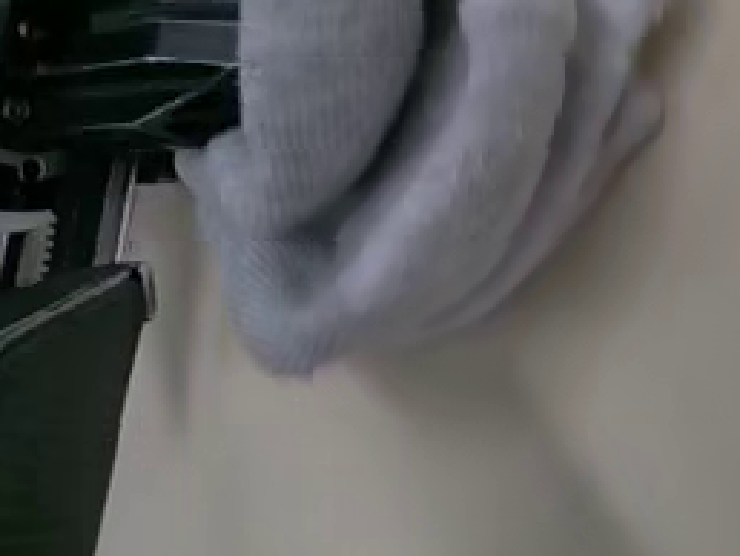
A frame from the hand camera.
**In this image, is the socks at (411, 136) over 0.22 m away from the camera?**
Nope.

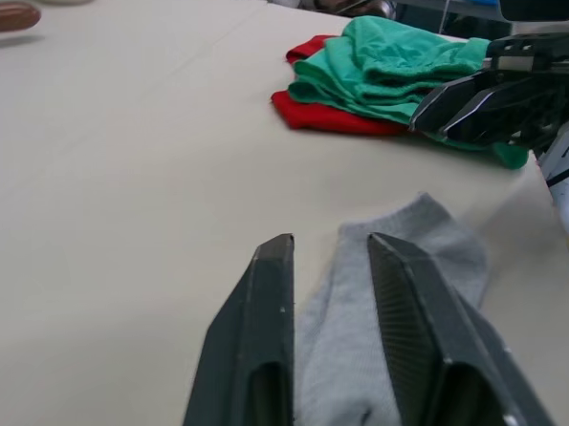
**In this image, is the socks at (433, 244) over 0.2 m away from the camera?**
Yep.

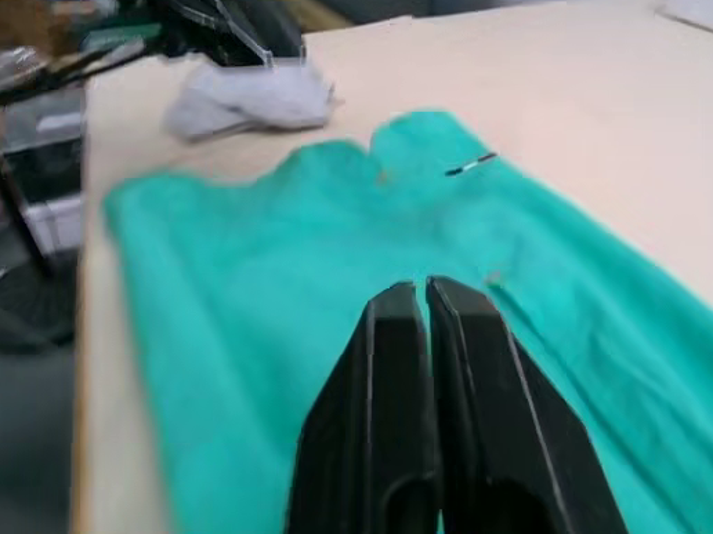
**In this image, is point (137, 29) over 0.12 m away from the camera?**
Yep.

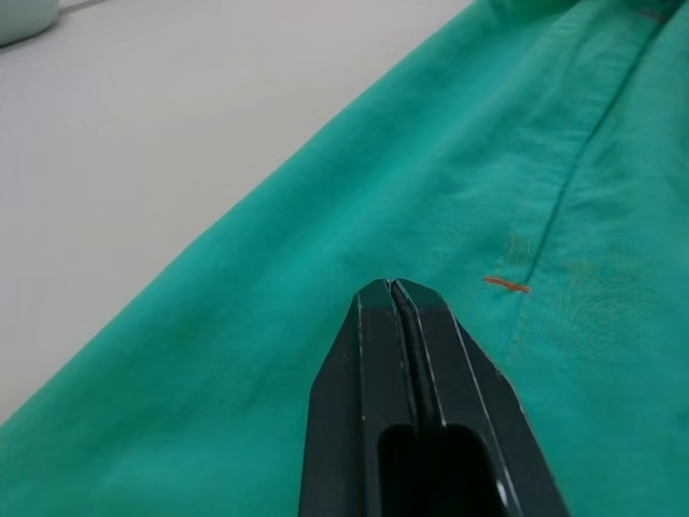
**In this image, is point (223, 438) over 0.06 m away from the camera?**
Yep.

